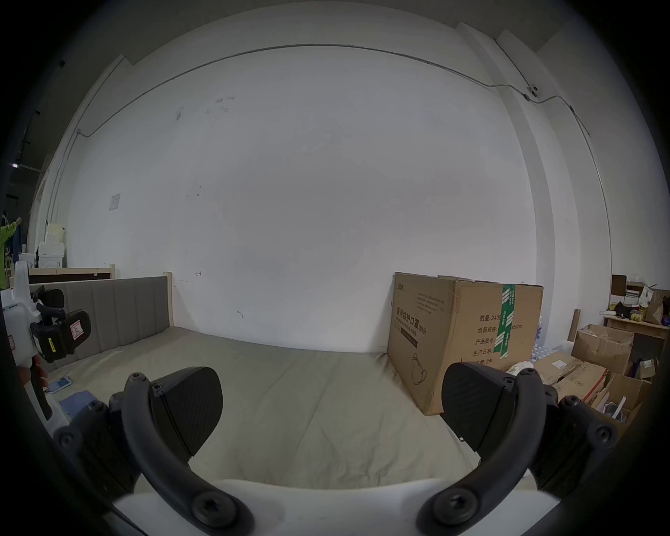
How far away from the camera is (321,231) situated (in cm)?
113.7

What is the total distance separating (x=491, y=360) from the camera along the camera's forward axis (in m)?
0.526

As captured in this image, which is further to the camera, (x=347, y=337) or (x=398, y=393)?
(x=347, y=337)

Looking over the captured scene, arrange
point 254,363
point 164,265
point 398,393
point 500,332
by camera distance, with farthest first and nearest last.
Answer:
point 164,265 → point 254,363 → point 398,393 → point 500,332

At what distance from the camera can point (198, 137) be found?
1105 millimetres

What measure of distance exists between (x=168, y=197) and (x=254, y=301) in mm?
1091

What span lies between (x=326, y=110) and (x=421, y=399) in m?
1.753

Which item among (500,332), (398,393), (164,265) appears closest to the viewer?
(500,332)

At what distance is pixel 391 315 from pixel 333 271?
439mm

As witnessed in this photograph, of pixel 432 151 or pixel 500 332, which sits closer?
pixel 500 332

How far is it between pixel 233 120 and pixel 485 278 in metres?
2.219

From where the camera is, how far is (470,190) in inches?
44.99

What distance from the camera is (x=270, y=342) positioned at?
1.134 meters

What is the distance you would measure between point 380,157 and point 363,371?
1256 millimetres

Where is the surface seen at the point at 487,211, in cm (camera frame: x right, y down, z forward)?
(112.9, -42.5, 114.7)

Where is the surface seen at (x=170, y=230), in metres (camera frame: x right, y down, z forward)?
(-1.215, -0.281, 1.111)

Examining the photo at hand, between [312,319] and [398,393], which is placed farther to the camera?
[312,319]

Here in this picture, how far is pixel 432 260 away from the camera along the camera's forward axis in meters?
1.150

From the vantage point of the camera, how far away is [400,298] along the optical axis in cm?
101.7

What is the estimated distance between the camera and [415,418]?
52.6 centimetres

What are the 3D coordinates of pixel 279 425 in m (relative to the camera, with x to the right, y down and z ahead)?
(-0.172, 0.485, 0.472)

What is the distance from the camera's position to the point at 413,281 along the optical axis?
86.4 cm

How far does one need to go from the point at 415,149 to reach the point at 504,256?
104.1 cm
